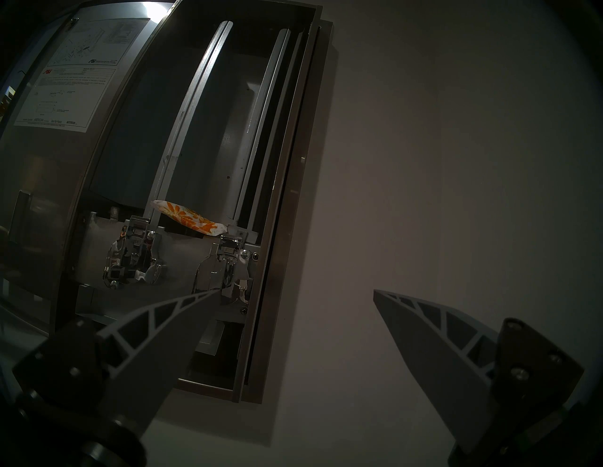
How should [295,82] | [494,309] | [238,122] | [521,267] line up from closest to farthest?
[521,267]
[494,309]
[295,82]
[238,122]

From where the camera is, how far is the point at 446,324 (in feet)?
0.232

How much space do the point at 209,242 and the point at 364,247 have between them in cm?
22.9

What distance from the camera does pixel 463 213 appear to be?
0.356 metres

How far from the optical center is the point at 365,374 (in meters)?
0.323

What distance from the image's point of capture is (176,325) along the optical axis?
75 mm

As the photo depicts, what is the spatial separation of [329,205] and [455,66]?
398 millimetres

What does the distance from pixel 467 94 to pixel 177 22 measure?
56.2 centimetres

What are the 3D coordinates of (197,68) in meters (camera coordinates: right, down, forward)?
(-0.169, -0.277, 0.350)

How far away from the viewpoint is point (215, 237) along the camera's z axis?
0.295 meters

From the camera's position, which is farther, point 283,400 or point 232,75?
point 232,75

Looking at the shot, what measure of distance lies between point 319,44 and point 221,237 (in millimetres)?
406

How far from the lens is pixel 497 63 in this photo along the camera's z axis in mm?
286

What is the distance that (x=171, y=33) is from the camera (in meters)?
0.350

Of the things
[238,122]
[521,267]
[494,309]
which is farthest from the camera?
[238,122]

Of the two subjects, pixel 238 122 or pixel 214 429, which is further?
pixel 238 122

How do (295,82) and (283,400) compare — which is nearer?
(283,400)

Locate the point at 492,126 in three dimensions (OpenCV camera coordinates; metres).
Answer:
(0.306, -0.164, 0.303)

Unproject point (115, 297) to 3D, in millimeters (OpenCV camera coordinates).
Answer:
(-242, 88, 273)

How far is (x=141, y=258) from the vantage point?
0.270m

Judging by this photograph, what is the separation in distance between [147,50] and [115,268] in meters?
0.362

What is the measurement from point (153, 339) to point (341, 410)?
0.358 metres

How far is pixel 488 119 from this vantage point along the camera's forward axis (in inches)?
12.21
